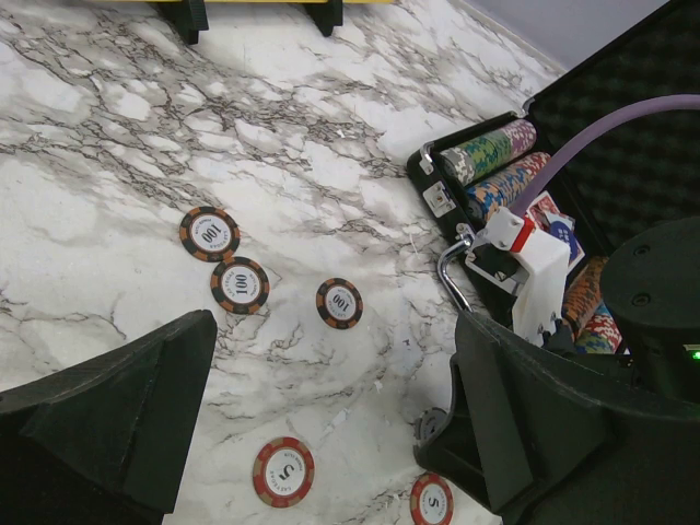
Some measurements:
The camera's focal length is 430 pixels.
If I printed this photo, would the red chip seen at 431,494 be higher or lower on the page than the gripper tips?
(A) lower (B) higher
(A)
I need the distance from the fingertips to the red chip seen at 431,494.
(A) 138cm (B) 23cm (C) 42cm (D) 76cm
(B)
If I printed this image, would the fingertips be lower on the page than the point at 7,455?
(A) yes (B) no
(B)
